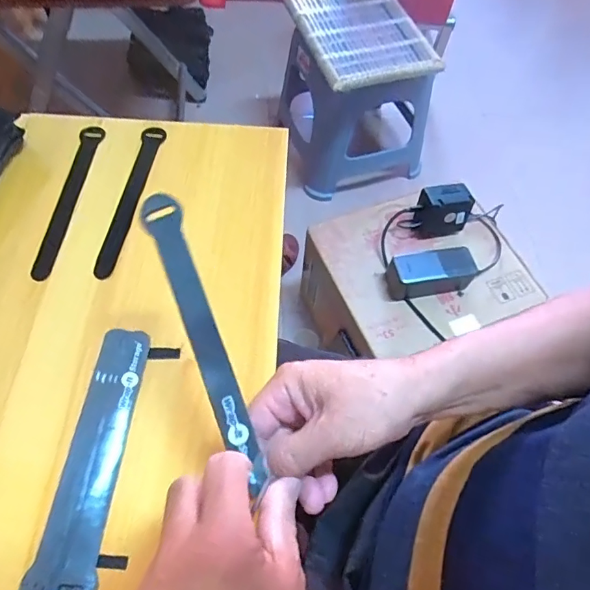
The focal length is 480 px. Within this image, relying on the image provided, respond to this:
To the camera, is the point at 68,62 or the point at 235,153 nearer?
the point at 235,153

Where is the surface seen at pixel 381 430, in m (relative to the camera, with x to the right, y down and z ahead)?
(0.051, 0.080, 0.281)

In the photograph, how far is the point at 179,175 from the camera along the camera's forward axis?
50.5cm

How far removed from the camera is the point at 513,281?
779 millimetres

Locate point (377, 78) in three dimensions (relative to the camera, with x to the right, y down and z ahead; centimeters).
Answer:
(15.5, -40.3, 88.7)

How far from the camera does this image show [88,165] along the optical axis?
510mm

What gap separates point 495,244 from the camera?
0.811m

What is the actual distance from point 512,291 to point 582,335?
477 millimetres

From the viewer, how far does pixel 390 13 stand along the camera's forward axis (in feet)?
3.125

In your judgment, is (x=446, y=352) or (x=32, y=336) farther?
(x=32, y=336)

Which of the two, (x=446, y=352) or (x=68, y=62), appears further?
(x=68, y=62)

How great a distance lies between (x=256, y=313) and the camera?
0.446 metres

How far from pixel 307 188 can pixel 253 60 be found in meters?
0.704

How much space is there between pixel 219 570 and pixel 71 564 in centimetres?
17.7

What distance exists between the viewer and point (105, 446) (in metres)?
0.370

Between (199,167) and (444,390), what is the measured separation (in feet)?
1.165

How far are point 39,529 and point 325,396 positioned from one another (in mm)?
232

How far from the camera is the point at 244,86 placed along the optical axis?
5.343ft

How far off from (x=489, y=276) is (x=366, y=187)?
0.496 meters

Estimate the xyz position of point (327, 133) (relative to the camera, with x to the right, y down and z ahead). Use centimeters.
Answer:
(7.3, -36.5, 107.4)

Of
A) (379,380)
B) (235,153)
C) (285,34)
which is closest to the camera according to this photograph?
(379,380)

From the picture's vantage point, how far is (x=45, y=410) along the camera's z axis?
0.384 meters

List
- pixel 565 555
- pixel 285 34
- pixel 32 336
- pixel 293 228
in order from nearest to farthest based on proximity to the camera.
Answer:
pixel 565 555 < pixel 32 336 < pixel 293 228 < pixel 285 34
